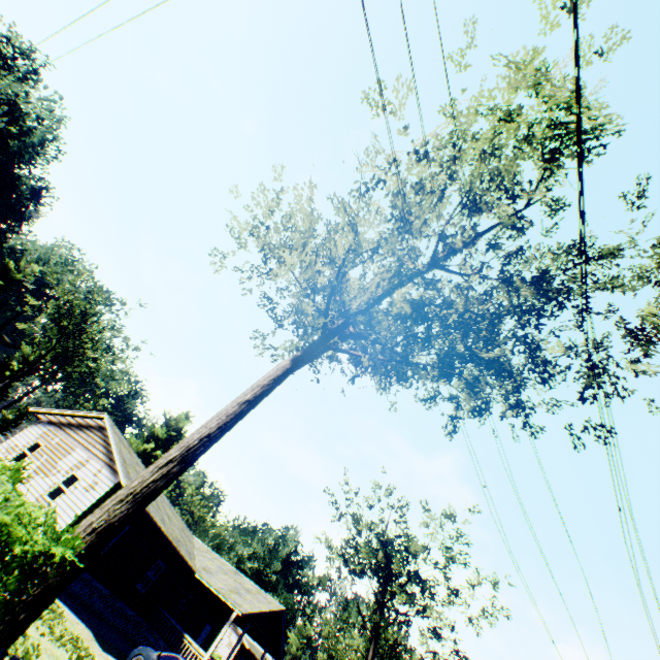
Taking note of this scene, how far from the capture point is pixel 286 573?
213 ft

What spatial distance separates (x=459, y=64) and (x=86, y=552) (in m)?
13.4

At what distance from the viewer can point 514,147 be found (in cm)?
1129

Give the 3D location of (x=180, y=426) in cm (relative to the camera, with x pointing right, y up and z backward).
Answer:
(-2918, -1888, -6462)

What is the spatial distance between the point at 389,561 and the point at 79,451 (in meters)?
29.0

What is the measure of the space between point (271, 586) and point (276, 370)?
69218 millimetres

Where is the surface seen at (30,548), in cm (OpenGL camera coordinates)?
(-337, -245, -371)

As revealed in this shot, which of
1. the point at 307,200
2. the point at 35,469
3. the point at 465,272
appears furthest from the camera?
the point at 35,469

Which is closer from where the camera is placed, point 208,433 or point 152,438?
point 208,433

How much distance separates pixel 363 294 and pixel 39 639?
541 inches

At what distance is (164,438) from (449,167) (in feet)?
225

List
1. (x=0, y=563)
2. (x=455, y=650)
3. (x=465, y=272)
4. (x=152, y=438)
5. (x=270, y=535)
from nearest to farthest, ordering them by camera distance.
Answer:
(x=0, y=563)
(x=465, y=272)
(x=455, y=650)
(x=152, y=438)
(x=270, y=535)

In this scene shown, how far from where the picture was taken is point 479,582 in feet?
98.5

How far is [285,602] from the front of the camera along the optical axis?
56.1 meters

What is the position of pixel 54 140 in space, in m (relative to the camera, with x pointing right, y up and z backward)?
(-57.58, 39.50, -68.88)

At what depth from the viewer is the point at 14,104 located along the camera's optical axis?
166ft

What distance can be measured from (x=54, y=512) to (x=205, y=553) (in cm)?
2875

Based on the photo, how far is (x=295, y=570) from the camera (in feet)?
223

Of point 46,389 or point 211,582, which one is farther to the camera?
point 46,389

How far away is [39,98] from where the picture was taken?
175 feet

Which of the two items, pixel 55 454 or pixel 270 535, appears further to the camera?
pixel 270 535

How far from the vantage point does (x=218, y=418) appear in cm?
823

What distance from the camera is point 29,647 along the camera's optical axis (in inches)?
335
